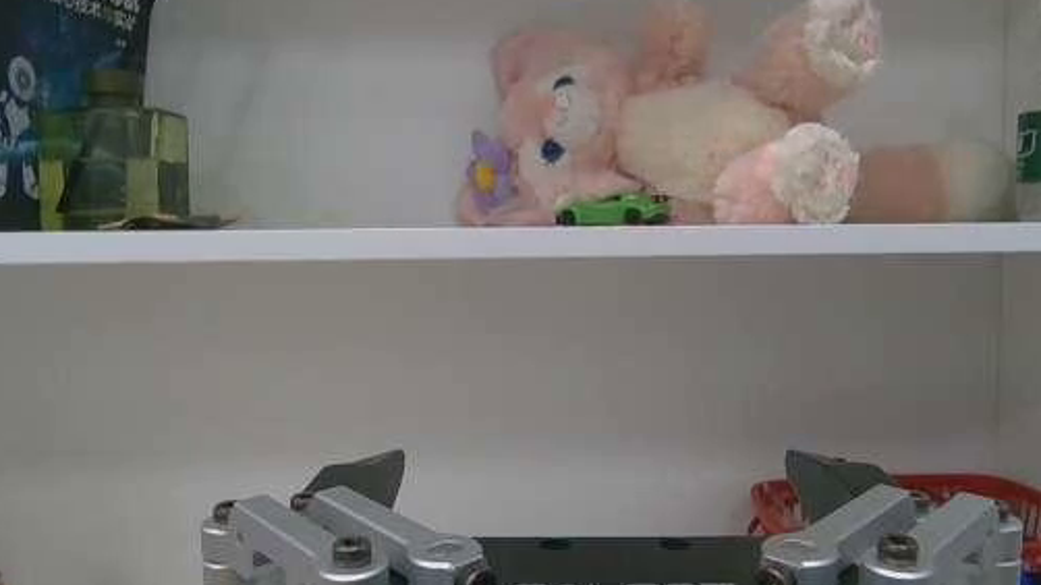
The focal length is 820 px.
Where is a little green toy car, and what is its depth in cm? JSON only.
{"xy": [616, 208], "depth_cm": 55.6}
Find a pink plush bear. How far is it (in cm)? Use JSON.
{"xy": [685, 121], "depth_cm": 60.7}
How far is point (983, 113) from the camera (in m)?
0.743
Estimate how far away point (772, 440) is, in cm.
75.0
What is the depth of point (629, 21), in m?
0.719
